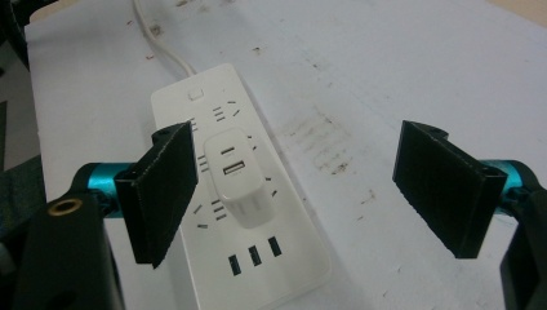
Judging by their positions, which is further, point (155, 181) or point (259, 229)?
point (259, 229)

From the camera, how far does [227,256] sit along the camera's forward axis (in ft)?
0.596

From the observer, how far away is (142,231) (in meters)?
0.075

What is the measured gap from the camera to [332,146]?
0.246m

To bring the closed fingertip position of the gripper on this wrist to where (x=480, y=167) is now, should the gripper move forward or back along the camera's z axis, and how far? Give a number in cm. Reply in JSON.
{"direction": "back", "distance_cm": 3.7}

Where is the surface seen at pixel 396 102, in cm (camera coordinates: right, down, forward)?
(11.5, -4.8, 26.0)

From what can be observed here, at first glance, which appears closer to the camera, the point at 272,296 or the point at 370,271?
the point at 272,296

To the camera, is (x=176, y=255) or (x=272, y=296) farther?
(x=176, y=255)

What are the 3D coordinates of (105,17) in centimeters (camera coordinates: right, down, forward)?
(-25.1, -20.5, 41.5)

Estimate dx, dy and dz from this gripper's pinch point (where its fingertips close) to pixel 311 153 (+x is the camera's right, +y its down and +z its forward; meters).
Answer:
(0.025, -0.008, 0.133)

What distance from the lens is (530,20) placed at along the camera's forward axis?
0.290 metres

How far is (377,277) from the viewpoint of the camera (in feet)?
0.620

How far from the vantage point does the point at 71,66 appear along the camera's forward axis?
0.366 metres

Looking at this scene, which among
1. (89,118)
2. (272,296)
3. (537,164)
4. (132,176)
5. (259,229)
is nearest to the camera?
(132,176)

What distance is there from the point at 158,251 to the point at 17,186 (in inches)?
16.27

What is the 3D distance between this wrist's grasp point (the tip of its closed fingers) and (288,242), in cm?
8.4

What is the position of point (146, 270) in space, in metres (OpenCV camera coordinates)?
(-0.098, 0.090, 0.215)

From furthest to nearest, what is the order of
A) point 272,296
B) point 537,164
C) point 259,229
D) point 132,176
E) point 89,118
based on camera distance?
point 89,118
point 537,164
point 259,229
point 272,296
point 132,176

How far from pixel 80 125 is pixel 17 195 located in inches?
5.92

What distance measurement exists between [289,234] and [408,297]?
0.286 ft

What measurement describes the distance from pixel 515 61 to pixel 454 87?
6.6 cm

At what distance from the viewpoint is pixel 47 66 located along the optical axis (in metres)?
0.374

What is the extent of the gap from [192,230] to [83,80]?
0.277m

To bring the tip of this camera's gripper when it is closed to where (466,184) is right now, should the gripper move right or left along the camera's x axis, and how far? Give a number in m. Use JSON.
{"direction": "right", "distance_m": 0.045}

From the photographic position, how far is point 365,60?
294mm

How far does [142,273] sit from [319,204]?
14.6 centimetres

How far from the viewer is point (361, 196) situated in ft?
0.718
